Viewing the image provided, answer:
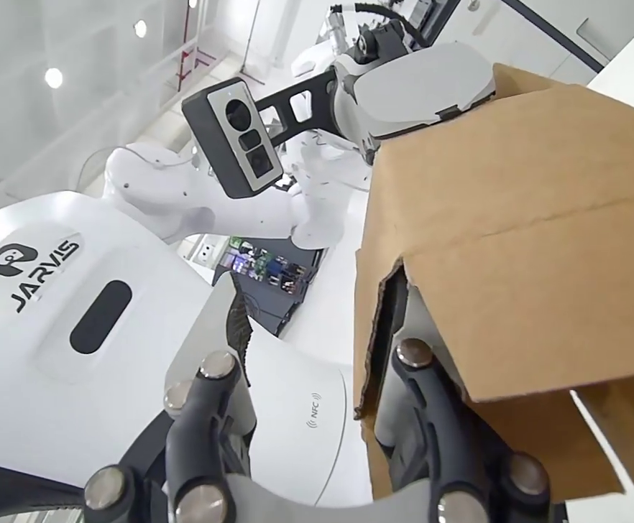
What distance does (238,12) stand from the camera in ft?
18.426

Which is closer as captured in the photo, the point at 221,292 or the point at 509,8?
the point at 221,292

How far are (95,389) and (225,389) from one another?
0.834 ft

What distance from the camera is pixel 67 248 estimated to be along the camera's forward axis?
30.0 centimetres

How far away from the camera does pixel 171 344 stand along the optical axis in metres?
0.323

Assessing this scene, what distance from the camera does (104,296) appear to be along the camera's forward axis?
0.302 meters

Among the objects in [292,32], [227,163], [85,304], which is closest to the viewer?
[227,163]

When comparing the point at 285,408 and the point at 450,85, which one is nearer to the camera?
the point at 450,85

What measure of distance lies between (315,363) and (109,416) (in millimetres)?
224

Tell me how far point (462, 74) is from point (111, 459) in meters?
0.352

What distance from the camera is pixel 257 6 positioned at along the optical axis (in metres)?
5.424

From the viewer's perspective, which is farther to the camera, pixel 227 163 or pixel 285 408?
pixel 285 408

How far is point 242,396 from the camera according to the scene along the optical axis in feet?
0.282

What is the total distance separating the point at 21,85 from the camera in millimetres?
3433

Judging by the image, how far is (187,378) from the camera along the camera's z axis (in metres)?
0.088

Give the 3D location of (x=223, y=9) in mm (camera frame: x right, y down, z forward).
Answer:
(-1520, -4006, 5663)

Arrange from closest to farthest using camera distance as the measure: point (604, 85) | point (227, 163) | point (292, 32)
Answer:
1. point (227, 163)
2. point (604, 85)
3. point (292, 32)

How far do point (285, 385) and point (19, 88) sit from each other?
455.3 centimetres

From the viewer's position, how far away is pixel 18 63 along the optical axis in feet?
10.850

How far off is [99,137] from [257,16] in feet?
9.975

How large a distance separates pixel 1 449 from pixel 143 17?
18.889 feet

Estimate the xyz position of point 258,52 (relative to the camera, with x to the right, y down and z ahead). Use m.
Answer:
(-1.001, -3.457, 5.892)

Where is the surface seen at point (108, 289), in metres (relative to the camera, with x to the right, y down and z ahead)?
(-0.183, 0.026, 0.307)
